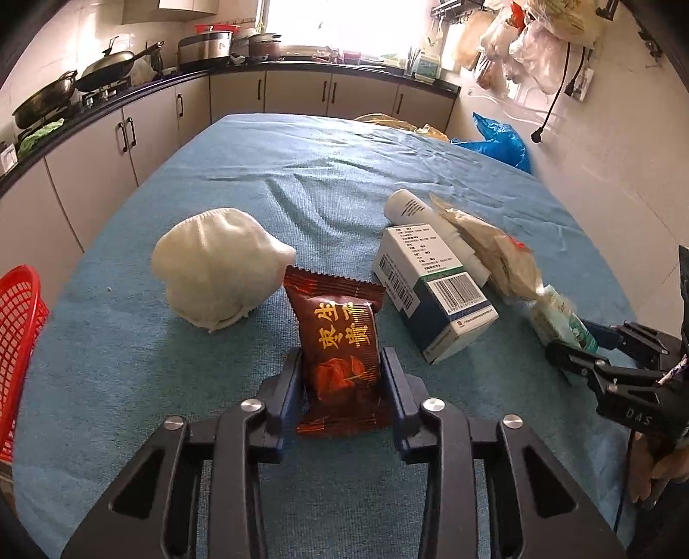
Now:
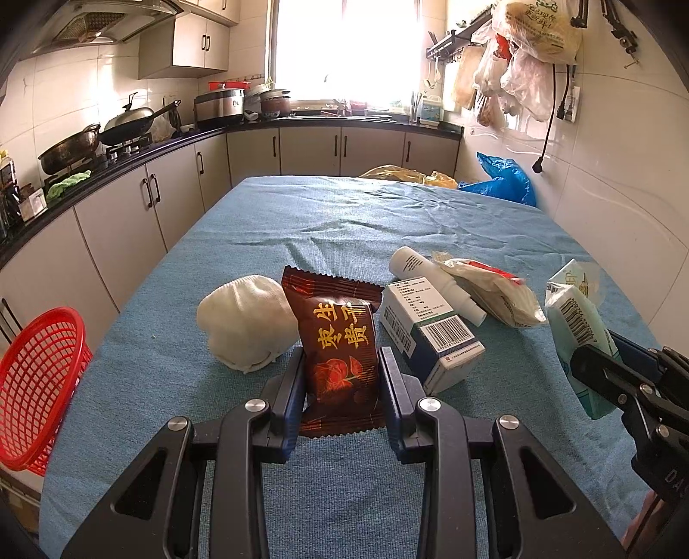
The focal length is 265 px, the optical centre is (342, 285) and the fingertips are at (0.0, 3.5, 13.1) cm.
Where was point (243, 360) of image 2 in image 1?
[209, 315]
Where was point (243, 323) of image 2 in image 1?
[208, 267]
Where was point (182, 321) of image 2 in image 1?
[142, 270]
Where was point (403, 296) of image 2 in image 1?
[406, 244]
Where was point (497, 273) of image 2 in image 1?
[499, 230]
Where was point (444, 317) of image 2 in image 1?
[453, 273]
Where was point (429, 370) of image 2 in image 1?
[435, 333]
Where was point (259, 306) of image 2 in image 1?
[228, 246]
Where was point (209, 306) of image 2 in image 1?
[167, 246]
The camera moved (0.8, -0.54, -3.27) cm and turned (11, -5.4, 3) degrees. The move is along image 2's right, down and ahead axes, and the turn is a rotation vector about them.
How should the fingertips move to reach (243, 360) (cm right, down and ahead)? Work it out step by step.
In image 1: (209, 315)
Lens distortion: too large to triangulate
Depth by eye ≈ 14.8 cm
Right of the camera ≈ -6.0 cm
Down from the camera ≈ 4.5 cm
Offset = (right, down, depth) − fingertips = (-6.0, 4.5, 14.8) − (0.0, 3.5, 13.1) = (-6.0, 1.0, 1.7) cm
Between the fingers? no
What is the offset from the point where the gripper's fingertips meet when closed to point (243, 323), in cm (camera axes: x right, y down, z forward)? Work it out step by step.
In image 1: (208, 267)
Lens distortion: small
With the camera's turn undone = (208, 267) rotated by (-11, 5.4, -3) degrees = (238, 324)
Parallax in x = 238 − 243 = -5 px, too small to triangulate
Depth by eye ≈ 14.0 cm
Right of the camera ≈ -5.6 cm
Down from the camera ≈ 2.1 cm
Offset = (right, down, depth) − fingertips = (-5.6, 2.1, 14.0) − (0.0, 3.5, 13.1) = (-5.6, -1.4, 0.9) cm
Between the fingers? no
